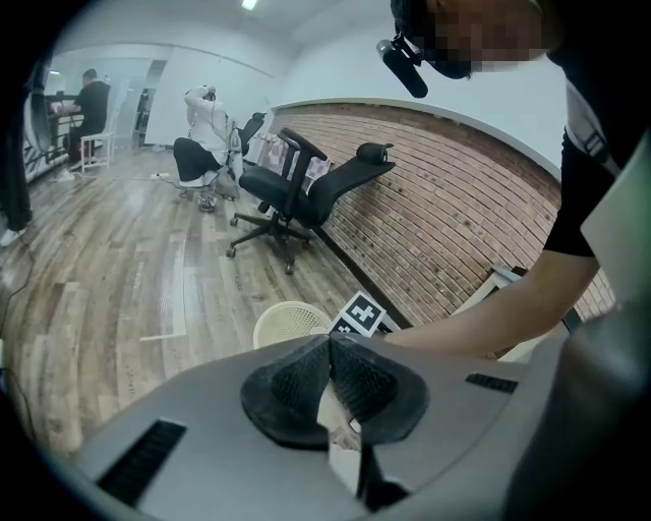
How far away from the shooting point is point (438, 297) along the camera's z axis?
85.8 cm

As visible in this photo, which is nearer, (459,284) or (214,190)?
(459,284)

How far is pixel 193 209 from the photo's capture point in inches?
39.79

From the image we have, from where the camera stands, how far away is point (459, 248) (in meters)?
0.768

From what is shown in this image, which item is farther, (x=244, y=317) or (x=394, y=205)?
(x=394, y=205)

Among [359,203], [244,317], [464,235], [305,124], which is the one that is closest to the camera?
[244,317]

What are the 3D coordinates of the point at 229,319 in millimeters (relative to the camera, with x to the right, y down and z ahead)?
(-424, 269, 585)

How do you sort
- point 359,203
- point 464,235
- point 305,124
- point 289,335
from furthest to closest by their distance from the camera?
point 305,124
point 359,203
point 464,235
point 289,335

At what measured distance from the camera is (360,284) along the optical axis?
50.52 inches

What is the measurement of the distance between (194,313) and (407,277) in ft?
4.078

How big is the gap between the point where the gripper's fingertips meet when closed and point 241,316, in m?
0.678

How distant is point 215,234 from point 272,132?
3.083 meters

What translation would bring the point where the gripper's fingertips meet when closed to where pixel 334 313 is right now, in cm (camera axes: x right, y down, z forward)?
(4.0, 28.6, 78.7)

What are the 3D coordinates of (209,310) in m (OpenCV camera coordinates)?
(-0.512, 0.232, 0.559)

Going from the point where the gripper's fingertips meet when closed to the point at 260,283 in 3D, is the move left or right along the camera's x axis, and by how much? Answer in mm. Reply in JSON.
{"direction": "left", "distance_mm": 376}

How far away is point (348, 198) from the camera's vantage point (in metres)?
1.365

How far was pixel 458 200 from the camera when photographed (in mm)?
750

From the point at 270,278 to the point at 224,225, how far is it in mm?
614

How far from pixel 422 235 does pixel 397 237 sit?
184 mm

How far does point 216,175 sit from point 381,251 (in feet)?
6.382

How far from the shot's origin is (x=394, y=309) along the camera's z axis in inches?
42.74

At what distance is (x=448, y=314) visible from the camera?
0.810m

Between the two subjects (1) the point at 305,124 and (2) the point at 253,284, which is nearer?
(2) the point at 253,284

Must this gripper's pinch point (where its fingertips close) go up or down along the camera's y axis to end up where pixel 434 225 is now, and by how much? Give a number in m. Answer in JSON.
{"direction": "up", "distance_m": 0.265}

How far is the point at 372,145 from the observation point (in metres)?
0.928

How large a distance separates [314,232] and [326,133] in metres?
1.207

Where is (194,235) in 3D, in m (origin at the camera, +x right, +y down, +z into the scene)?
(-0.862, -0.147, 0.825)
